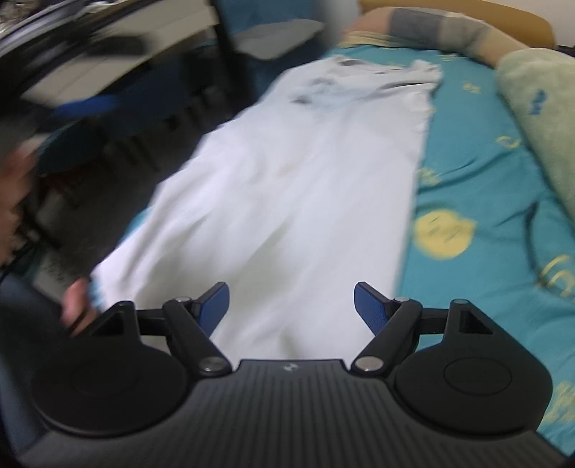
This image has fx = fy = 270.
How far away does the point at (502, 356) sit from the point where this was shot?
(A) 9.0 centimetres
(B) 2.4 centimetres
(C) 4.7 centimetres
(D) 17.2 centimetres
C
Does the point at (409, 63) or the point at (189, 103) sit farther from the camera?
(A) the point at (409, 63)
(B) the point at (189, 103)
B
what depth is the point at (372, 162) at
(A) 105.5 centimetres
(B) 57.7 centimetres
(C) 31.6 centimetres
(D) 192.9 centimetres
C
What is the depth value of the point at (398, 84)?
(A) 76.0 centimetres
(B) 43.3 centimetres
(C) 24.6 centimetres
B
